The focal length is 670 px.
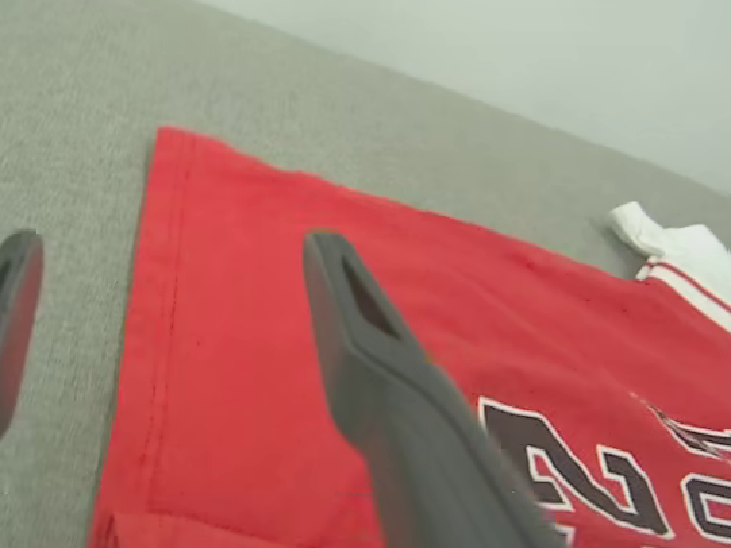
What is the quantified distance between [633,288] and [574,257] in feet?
0.098

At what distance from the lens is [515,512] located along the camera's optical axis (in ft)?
0.233

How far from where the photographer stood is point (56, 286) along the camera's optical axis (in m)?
0.216

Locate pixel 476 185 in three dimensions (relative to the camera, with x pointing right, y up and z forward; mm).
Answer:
(59, 50, 397)

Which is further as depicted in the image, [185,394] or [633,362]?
[633,362]

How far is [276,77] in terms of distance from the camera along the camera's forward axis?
14.78 inches

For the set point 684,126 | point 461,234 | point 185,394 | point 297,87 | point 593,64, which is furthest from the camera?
point 684,126

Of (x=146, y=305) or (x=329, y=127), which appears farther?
(x=329, y=127)

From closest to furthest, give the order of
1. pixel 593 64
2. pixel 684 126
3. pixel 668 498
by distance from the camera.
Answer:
pixel 668 498 → pixel 593 64 → pixel 684 126

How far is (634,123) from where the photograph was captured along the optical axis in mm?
762

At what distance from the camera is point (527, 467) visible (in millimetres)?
277

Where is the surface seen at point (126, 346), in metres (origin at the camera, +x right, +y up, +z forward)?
(-0.079, -0.026, 0.215)

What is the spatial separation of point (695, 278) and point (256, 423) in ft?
0.929

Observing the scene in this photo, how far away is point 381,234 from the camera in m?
0.314

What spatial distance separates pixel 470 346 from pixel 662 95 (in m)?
0.546

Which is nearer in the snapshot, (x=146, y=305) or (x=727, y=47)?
(x=146, y=305)

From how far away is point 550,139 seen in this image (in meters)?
0.506

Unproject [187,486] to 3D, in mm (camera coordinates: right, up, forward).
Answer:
(-53, -65, 201)

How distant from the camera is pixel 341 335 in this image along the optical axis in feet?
0.293

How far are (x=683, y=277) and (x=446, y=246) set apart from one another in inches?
5.76

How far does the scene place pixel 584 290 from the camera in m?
0.366

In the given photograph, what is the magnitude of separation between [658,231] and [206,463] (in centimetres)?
31.7

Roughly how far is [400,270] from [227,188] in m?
0.083
